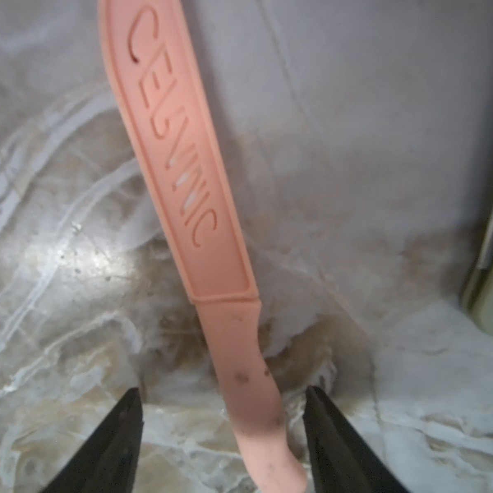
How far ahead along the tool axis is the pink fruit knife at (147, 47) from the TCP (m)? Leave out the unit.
0.008
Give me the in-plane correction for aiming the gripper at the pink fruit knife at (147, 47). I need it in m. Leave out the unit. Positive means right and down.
-0.017, -0.097
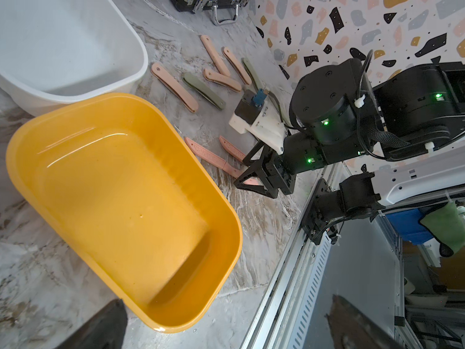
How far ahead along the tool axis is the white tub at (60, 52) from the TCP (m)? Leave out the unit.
0.254
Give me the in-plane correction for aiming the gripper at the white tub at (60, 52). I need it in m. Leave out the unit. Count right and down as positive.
-0.217, -0.118
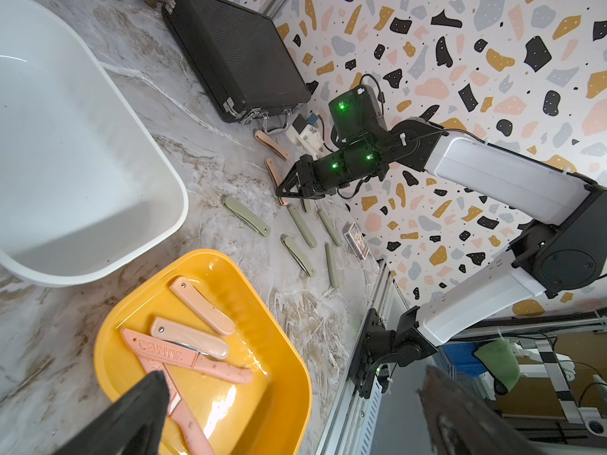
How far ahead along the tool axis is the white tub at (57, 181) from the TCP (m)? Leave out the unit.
0.191
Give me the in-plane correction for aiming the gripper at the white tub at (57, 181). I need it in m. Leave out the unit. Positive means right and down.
-0.238, -0.019
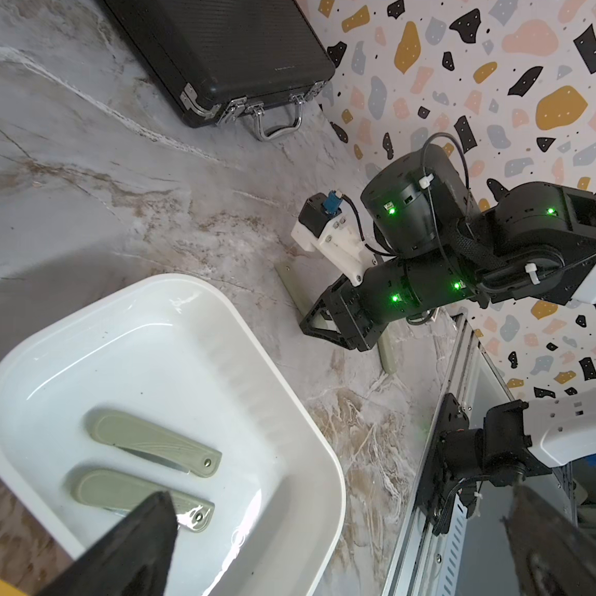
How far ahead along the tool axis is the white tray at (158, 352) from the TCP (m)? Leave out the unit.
0.184
